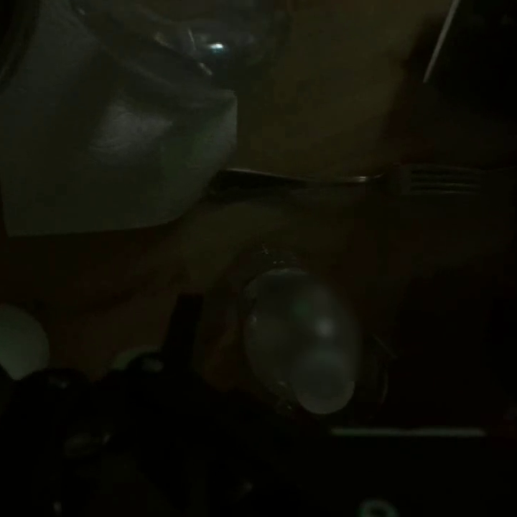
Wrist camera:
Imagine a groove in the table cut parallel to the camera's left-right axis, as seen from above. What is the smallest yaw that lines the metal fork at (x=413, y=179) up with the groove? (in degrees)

0 deg.

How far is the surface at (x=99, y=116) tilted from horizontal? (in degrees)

5 deg.

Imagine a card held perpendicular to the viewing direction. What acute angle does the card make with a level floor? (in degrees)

16 deg.

